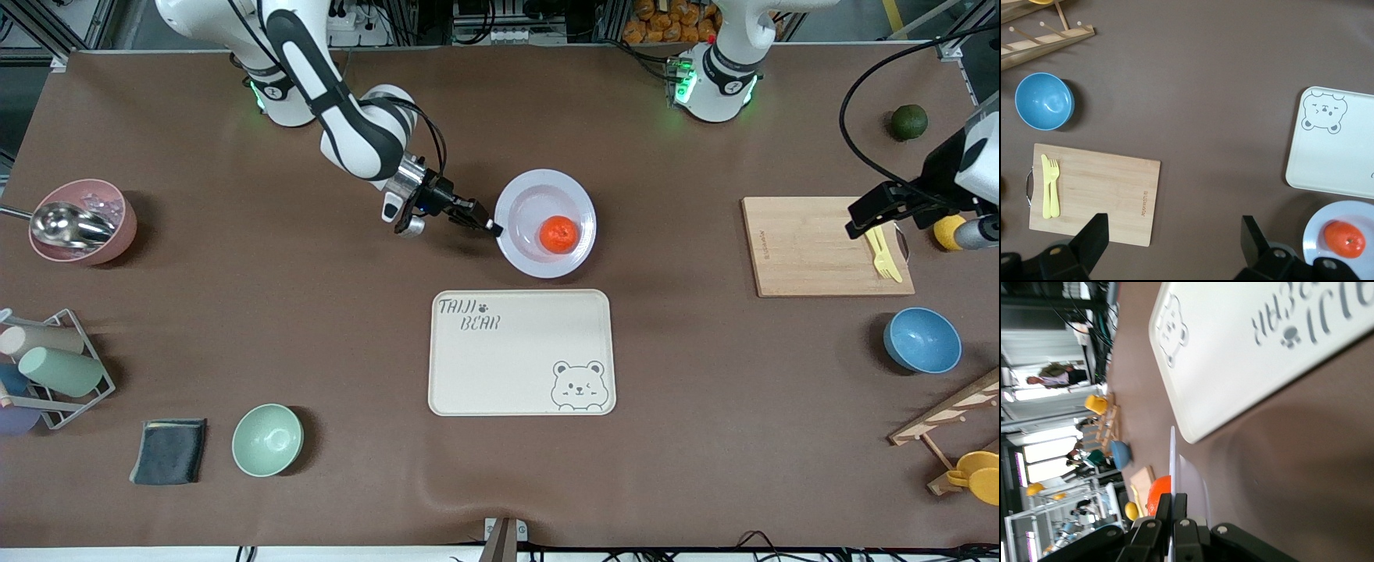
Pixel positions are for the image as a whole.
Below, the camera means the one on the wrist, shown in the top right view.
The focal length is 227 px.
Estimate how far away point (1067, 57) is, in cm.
56.9
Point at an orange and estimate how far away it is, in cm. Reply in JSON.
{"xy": [1345, 238], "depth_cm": 56.7}
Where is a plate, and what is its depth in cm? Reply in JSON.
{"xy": [1328, 222], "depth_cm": 60.2}
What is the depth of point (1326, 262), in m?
0.097
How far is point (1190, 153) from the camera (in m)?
0.594
